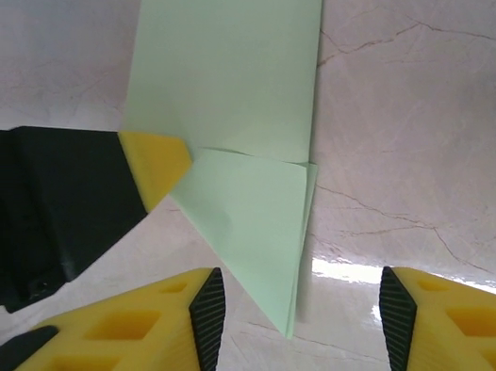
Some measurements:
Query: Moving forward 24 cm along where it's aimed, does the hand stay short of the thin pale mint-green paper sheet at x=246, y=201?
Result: no
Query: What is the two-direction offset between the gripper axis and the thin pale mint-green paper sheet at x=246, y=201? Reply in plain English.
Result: Move 2.9 cm left and 4.4 cm down.
